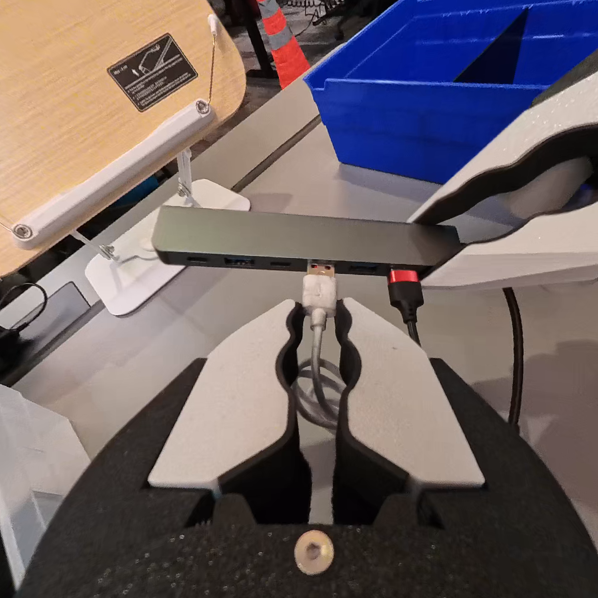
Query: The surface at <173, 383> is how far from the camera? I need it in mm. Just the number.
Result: 86
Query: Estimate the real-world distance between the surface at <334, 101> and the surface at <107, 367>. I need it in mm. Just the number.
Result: 375
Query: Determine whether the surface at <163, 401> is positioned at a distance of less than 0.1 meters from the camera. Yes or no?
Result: yes
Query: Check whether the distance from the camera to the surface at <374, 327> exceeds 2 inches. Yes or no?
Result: yes
